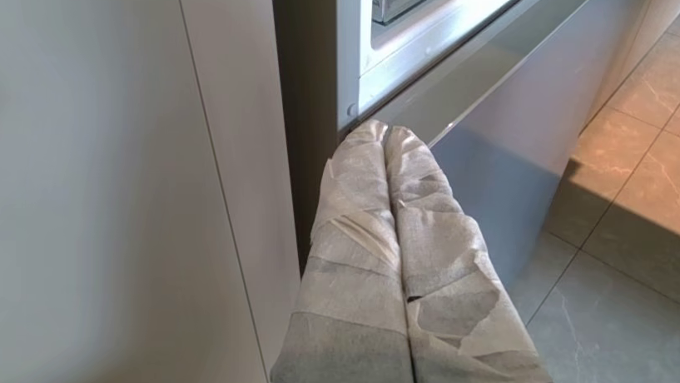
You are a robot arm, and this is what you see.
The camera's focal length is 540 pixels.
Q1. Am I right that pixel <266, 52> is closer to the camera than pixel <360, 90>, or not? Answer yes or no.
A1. yes

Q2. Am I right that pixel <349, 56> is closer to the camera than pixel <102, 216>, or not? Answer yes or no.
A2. no

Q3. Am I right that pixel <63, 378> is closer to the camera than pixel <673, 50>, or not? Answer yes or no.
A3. yes

